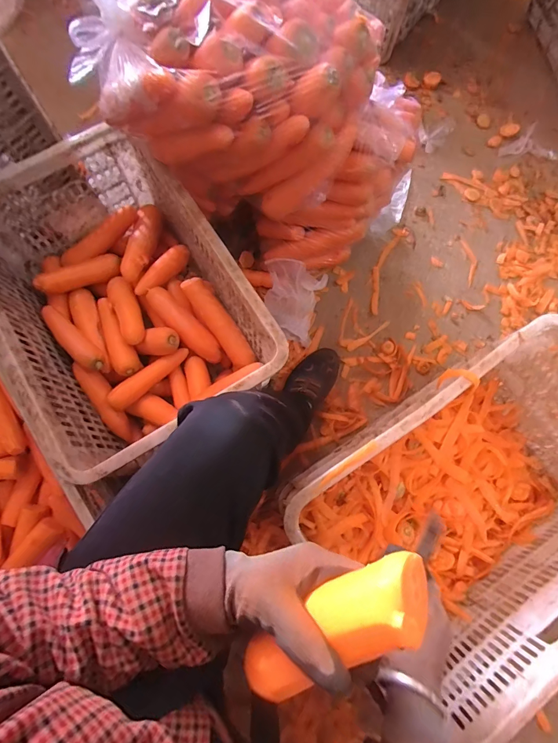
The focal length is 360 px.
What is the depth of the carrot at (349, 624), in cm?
27.1
